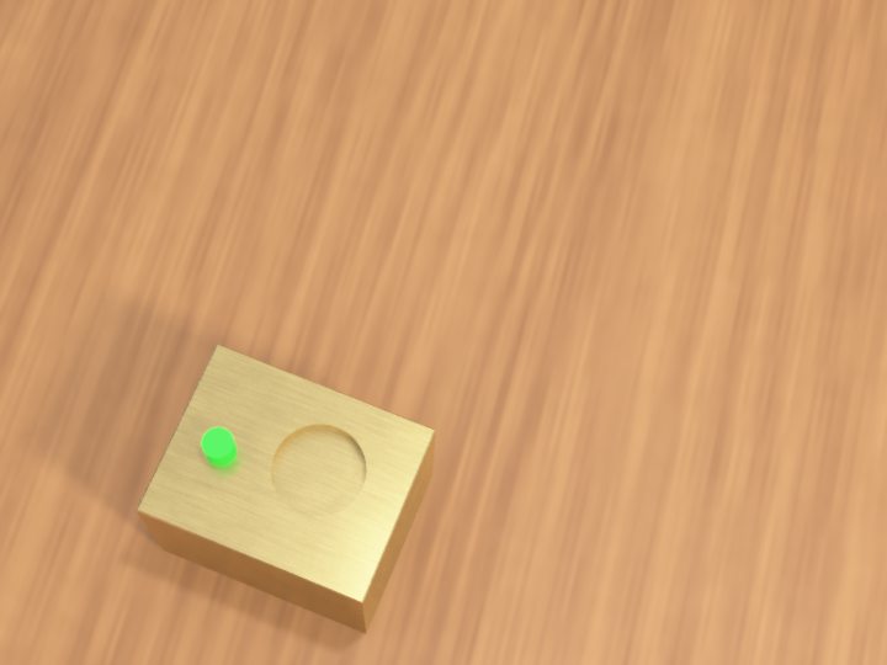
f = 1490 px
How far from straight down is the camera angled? 20°.
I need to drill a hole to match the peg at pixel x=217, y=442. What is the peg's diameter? 1.1 cm.
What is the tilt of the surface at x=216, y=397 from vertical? 90°.
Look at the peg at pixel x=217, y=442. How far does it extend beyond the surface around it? 1.1 cm.
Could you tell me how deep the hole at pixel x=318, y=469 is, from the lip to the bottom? 0.6 cm.
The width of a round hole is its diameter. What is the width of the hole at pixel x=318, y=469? 3.2 cm.
